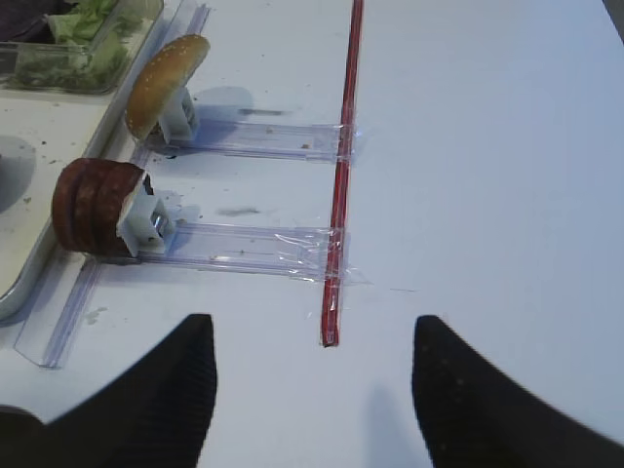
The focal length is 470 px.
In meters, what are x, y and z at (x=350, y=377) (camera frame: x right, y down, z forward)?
(0.021, 0.095, 0.285)

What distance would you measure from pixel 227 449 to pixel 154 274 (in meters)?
0.127

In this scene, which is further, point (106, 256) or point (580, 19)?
point (580, 19)

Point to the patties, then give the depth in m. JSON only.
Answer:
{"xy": [93, 208], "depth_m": 0.294}

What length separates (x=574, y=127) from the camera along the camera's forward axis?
0.408 metres

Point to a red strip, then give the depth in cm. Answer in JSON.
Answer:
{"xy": [340, 176], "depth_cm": 37.9}

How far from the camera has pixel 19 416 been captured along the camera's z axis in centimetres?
27.8

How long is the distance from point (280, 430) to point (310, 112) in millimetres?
264

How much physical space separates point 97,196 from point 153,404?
243 millimetres

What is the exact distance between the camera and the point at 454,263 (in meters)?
0.330

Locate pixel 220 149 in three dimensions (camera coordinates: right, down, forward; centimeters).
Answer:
(-7.8, -5.8, 39.8)

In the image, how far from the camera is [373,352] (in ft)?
0.963

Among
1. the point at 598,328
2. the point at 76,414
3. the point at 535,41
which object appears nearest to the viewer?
the point at 76,414

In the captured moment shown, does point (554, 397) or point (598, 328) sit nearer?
point (554, 397)

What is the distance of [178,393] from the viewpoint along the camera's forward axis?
0.094m

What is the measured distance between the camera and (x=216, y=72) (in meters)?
0.459

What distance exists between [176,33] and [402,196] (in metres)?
0.301

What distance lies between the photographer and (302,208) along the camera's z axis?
361 millimetres

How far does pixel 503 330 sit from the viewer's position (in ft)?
0.988
